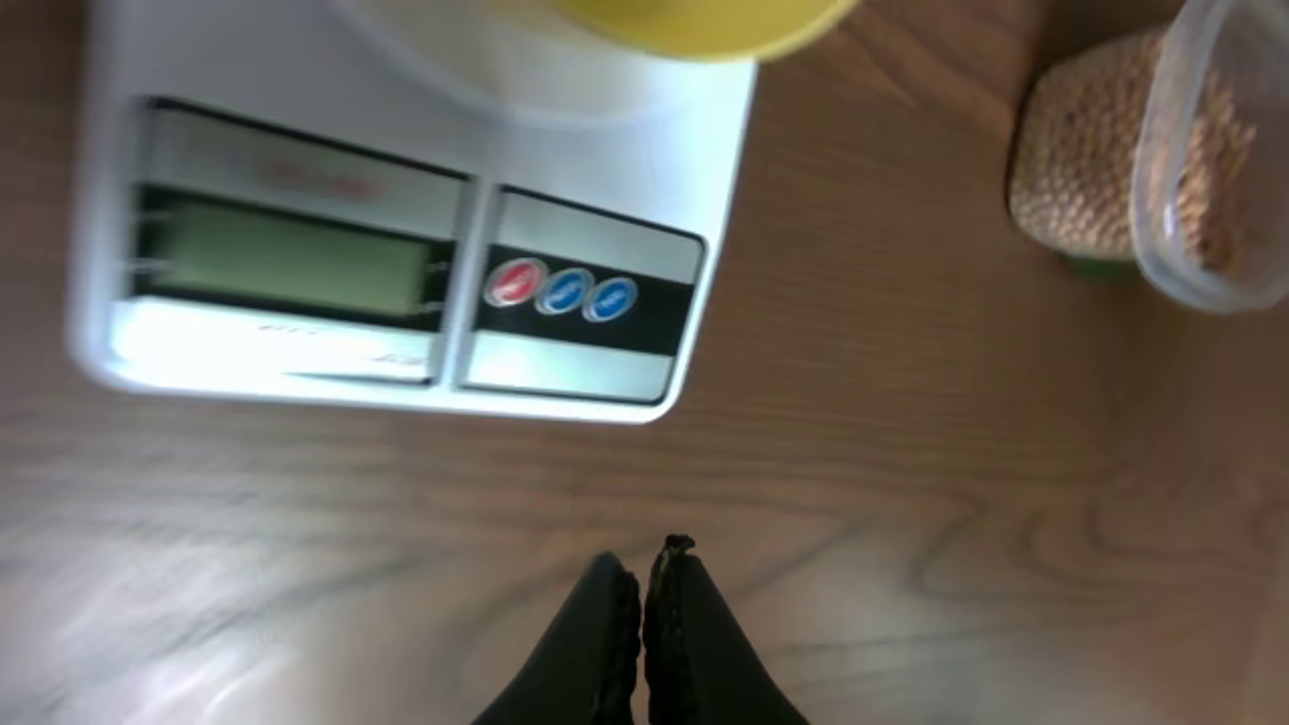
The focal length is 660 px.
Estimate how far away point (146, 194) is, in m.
0.131
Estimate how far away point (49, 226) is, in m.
0.139
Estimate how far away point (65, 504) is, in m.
0.149
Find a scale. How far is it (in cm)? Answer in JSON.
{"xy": [383, 240], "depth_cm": 15.6}
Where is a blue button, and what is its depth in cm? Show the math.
Pixel: (570, 282)
Opposite edges: (551, 313), (578, 269)
Span in pixels = √((578 - 551)² + (313 - 269)²) = 52 px
Actual span ≈ 1.5 cm
Distance from the camera = focal length × actual span / span in pixels = 660 × 1.5 / 52 = 19.0 cm
